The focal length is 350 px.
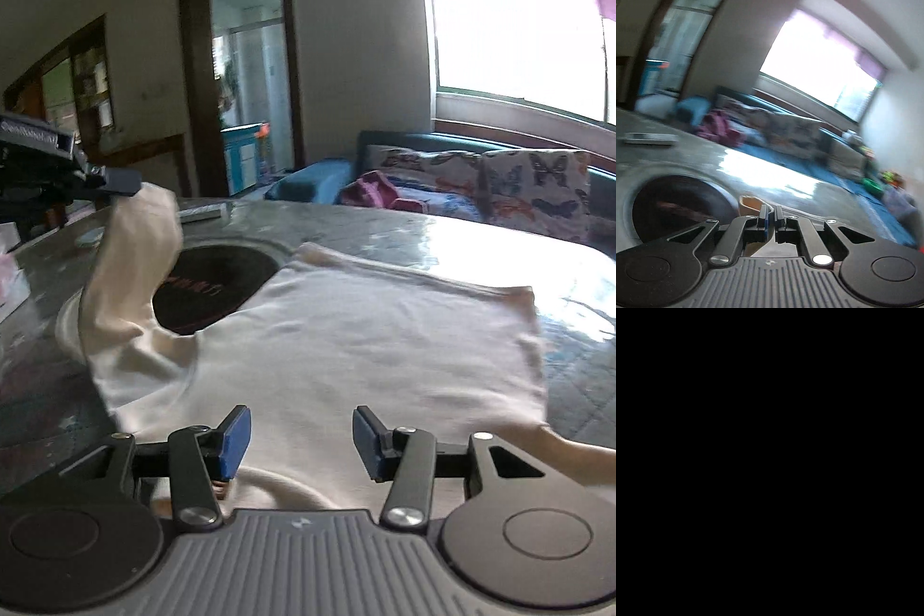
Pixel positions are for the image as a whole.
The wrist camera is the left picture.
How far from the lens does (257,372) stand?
0.263 m

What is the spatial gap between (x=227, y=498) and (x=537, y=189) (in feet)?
6.220

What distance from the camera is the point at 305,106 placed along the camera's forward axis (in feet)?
6.269

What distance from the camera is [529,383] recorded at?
0.232 meters

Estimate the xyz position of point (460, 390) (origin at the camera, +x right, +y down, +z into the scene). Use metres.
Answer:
(0.112, 0.059, 0.236)

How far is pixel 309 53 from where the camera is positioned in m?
1.713

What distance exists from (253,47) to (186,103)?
7.055 ft

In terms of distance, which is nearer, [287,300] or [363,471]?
[363,471]

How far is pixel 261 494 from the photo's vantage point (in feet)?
0.554

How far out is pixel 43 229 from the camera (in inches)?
137.37

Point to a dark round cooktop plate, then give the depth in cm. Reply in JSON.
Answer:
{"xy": [211, 290], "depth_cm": 40.1}

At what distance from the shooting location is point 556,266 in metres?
0.419

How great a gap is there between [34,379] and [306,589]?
0.355 m

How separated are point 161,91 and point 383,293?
2648 millimetres

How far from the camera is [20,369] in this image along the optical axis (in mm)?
278

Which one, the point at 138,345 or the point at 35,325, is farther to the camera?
the point at 35,325

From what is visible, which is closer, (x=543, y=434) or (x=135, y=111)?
(x=543, y=434)

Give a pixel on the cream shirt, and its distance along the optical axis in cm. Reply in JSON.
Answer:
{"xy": [349, 341], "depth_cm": 29.2}

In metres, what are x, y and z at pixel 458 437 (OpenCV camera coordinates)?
(0.097, 0.082, 0.201)
